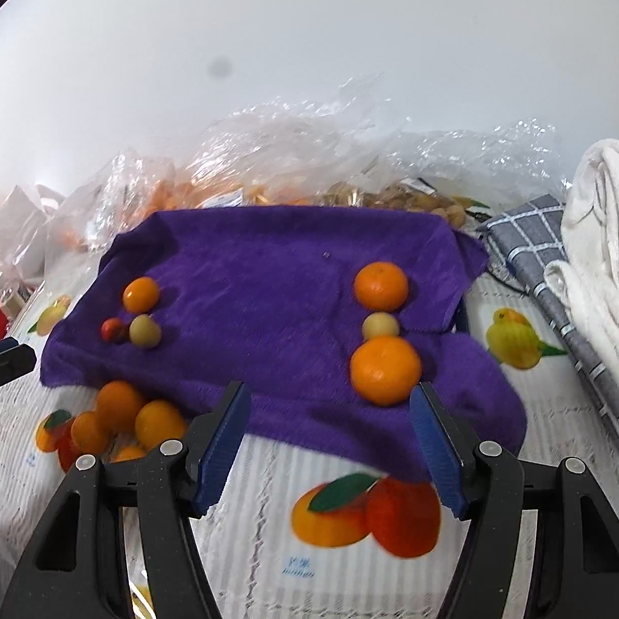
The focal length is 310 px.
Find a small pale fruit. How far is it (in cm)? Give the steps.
Position in the image: (380, 326)
Edge pixels: (361, 327), (397, 322)
Apparent size = √((397 − 361)² + (327 − 322)²) = 36 px
Physical size ≈ 2.5 cm
Depth = focal length × physical size / apparent size = 310 × 2.5 / 36 = 21.5 cm
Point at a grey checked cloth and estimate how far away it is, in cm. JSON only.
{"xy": [589, 354], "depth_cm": 16.8}
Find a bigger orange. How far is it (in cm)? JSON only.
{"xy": [385, 369], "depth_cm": 16.9}
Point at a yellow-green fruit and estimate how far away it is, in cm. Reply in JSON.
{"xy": [144, 330], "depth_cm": 21.1}
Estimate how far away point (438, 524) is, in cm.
13.3
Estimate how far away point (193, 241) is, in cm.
31.9
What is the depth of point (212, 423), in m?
0.081
